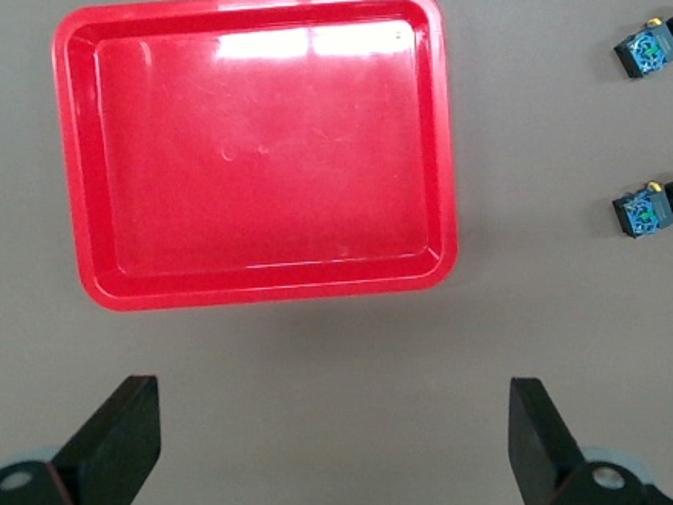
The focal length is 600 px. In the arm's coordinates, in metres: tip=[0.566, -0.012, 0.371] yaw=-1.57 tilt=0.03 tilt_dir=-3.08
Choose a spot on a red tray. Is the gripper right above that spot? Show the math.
Red tray: at (257, 140)
Where the gripper would land: (361, 184)
Gap right in the picture ≈ -0.093 m
Gap up in the picture ≈ 0.043 m
Picture right, in the arm's axes = (cos(yaw), sin(yaw)) = (cos(-1.57), sin(-1.57)) = (0.001, -1.000)
Picture up, in the arm's axes = (-sin(yaw), cos(yaw)) = (1.000, 0.001)
Move = gap right * picture right + gap up * picture up = -0.093 * (0.001, -1.000) + 0.043 * (1.000, 0.001) = (0.043, 0.093) m
Goal = tip + move = (0.566, -0.012) + (0.043, 0.093) = (0.609, 0.081) m
Distance to move = sqrt(0.043^2 + 0.093^2) = 0.102 m
Lined up (within 0.02 m)? 0.102 >= 0.02, so no
